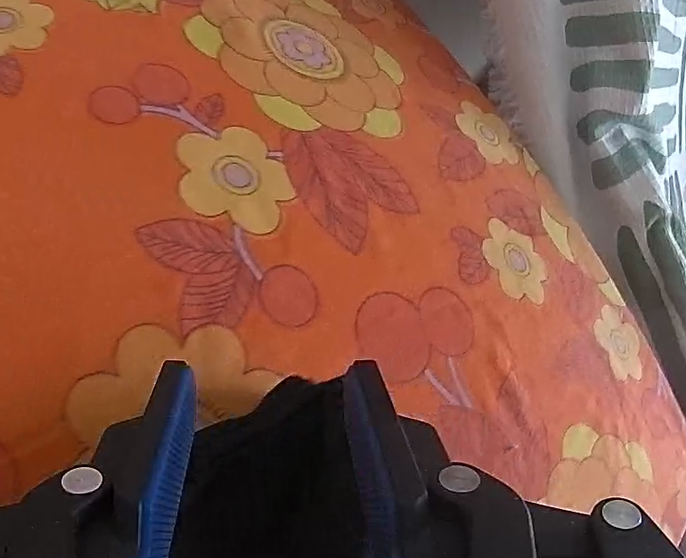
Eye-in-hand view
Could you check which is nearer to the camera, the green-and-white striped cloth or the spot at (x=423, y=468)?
the spot at (x=423, y=468)

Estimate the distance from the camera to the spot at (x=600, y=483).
12.9 inches

